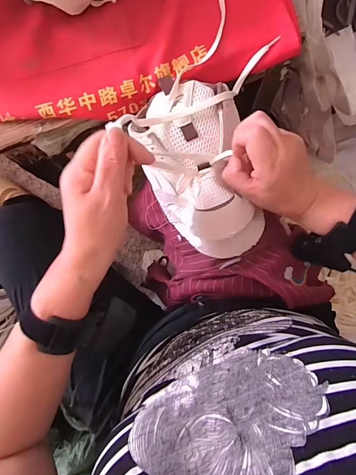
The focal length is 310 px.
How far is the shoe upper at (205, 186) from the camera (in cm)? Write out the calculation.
Edges: (180, 83), (245, 251)
Physical size ≈ 22.6 cm
Apparent size = √((245 − 180)² + (251 − 83)²) = 180 px
Depth = focal length × physical size / apparent size = 310 × 22.6 / 180 = 38.9 cm
